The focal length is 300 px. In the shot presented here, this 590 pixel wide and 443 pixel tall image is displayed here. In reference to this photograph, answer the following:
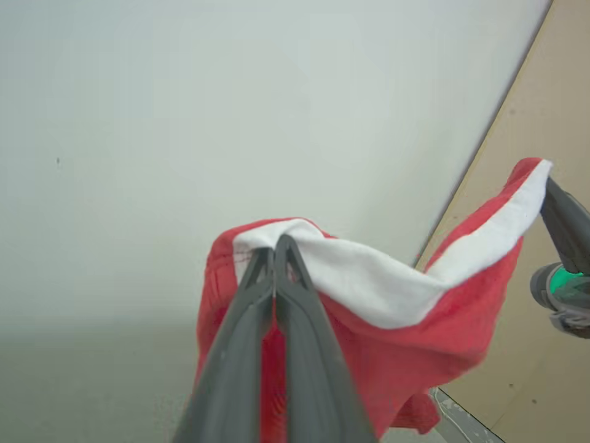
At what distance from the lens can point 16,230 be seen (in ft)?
1.397

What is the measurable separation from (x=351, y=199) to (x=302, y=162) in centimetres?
22.5

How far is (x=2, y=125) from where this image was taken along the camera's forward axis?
1.199 feet

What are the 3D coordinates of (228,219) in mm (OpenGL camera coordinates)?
(-149, 3, -657)

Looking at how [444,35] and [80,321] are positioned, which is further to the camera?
[444,35]

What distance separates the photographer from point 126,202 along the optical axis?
51.2 cm

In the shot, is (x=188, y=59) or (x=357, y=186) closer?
(x=188, y=59)

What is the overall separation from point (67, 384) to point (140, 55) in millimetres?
480

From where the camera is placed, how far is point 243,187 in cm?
64.5

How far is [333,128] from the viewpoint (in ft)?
2.377

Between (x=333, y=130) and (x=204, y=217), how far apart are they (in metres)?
0.373

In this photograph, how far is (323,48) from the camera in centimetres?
61.7

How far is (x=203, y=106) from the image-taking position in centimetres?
52.2

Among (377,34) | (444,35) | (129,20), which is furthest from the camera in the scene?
(444,35)

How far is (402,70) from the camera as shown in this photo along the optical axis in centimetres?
77.5

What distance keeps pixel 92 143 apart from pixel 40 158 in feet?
0.250

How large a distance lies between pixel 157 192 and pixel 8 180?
219 mm

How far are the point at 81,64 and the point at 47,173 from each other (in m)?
0.175

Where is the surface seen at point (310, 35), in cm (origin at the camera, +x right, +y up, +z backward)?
(3.2, 37.4, -58.6)

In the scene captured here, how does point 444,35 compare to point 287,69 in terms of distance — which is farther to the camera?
point 444,35

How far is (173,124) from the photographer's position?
50.4cm

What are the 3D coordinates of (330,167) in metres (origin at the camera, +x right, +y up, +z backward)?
(0.093, 0.139, -0.775)

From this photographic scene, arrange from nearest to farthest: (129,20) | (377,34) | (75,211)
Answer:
(129,20) < (75,211) < (377,34)
